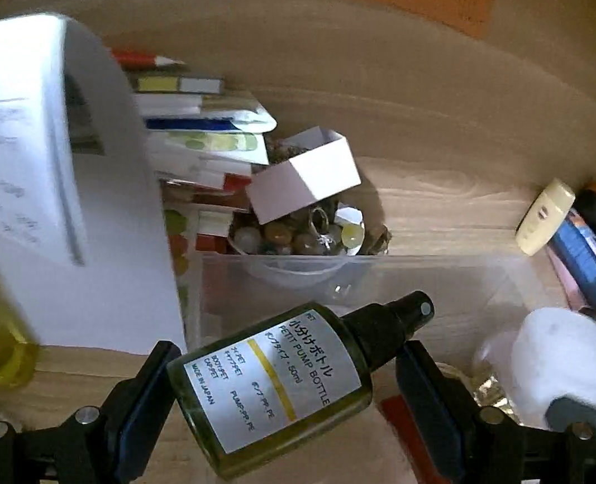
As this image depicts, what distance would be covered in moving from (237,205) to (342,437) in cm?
11.1

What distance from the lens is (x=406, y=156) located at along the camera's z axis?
26.8 cm

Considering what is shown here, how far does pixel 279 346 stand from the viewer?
0.088 meters

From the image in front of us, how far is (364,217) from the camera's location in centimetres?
29.6

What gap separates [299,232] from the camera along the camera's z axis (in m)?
0.208

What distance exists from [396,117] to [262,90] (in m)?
0.102

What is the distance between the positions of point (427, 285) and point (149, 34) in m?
0.234

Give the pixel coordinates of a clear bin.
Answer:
(486, 281)

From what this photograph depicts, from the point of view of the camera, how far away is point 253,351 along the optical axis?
87 millimetres

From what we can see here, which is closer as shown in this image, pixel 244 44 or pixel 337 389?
pixel 337 389

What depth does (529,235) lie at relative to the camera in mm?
321

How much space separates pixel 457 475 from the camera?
0.059m

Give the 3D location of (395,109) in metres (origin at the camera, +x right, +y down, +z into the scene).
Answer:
(0.072, -0.099, 0.236)

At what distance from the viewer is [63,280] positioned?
139mm

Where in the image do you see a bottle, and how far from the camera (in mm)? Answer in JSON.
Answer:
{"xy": [279, 387], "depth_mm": 81}

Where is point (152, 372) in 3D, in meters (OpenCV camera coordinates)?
(-0.041, 0.036, 0.085)

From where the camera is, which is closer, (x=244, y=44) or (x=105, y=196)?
(x=105, y=196)

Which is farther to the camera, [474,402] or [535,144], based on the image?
[535,144]
